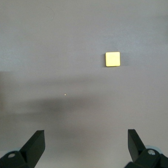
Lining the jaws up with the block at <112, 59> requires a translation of 8 cm to the right and 10 cm up.
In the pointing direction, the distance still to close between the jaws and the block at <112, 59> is 35 cm.
